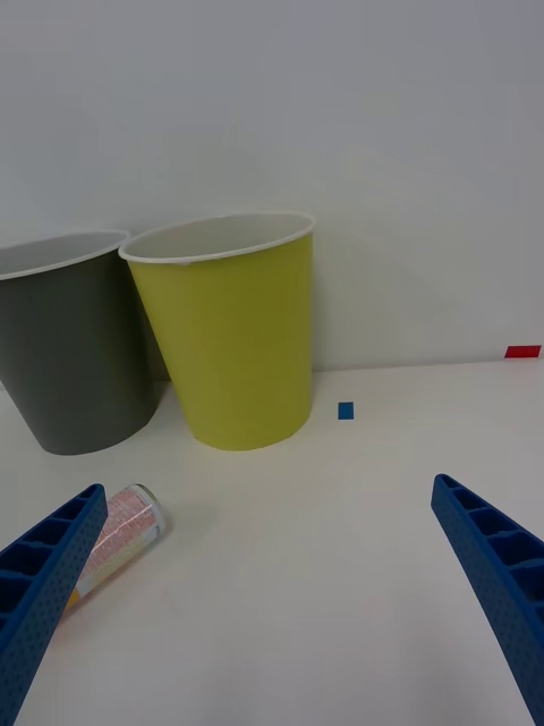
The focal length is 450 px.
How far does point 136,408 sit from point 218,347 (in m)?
0.181

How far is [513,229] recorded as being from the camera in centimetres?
54.1

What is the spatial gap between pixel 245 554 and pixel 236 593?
0.037 metres

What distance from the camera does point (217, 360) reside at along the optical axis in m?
0.442

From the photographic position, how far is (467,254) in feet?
1.838

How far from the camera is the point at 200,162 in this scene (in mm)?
530

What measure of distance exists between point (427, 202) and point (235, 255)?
11.32 inches

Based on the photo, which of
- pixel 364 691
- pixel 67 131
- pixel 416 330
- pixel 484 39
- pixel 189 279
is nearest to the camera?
pixel 364 691

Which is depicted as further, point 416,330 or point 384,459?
point 416,330

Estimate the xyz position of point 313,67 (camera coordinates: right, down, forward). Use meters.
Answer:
(0.049, -0.321, 0.473)

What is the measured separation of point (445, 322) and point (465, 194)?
166 millimetres

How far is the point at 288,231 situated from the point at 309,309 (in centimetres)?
9.9

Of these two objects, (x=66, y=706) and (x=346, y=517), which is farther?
(x=346, y=517)

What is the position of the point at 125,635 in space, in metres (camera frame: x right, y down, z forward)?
(-0.106, 0.202, 0.330)

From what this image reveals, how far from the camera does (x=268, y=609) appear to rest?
0.335m

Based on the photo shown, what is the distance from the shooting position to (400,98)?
48.1cm

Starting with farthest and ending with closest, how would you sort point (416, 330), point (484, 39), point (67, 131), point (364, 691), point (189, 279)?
1. point (416, 330)
2. point (67, 131)
3. point (484, 39)
4. point (189, 279)
5. point (364, 691)

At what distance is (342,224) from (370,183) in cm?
5.6

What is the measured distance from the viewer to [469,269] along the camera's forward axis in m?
0.569

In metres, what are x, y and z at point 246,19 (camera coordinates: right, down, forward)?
(-0.022, -0.360, 0.457)

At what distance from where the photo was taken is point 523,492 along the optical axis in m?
0.407

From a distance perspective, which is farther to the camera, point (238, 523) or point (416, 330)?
point (416, 330)

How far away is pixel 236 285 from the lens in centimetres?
39.6
